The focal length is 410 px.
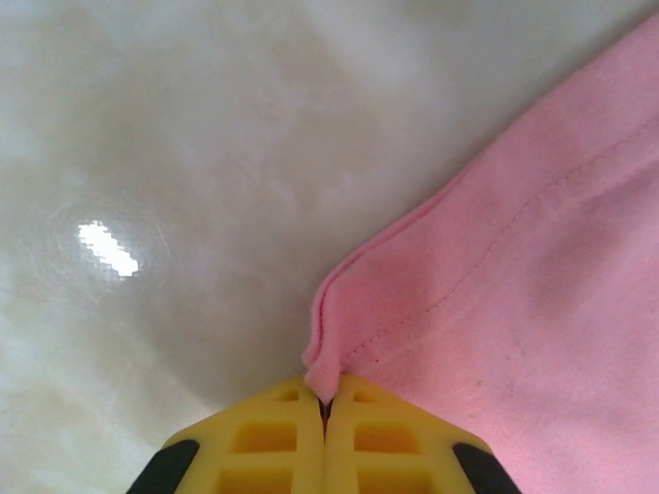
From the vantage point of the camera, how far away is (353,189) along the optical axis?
0.08 metres

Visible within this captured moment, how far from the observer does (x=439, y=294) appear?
8.9cm

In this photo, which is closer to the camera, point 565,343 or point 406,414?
point 406,414

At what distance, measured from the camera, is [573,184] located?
85 mm

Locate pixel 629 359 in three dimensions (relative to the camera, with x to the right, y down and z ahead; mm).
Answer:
(75, 27, 98)

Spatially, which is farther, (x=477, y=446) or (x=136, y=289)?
(x=136, y=289)

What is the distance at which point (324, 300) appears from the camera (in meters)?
0.09

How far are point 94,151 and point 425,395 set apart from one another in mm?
88

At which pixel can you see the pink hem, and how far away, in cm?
(340, 340), 8.9 cm

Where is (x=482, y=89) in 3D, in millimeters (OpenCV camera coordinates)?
(32, -32, 81)

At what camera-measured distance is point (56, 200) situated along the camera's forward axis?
0.08 meters

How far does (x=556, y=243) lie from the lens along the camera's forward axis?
0.09 m

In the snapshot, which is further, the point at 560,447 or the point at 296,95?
the point at 560,447

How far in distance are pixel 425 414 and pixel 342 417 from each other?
0.050ft

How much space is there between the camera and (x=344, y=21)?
0.248ft

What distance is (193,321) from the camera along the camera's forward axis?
3.47 inches

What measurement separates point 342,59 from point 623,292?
8.2 centimetres

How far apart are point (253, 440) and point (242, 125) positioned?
2.32 inches
